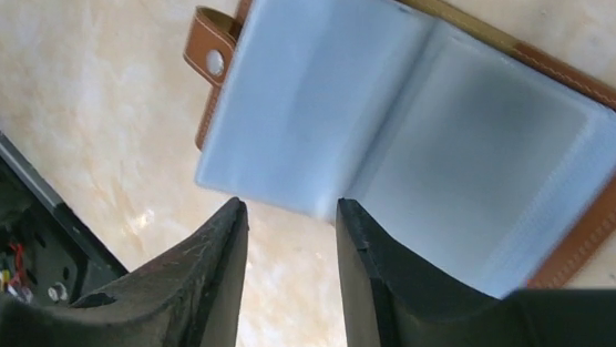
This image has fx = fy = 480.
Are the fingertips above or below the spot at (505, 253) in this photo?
above
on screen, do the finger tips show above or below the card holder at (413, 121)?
below
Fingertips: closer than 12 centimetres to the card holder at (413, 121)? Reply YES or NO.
YES
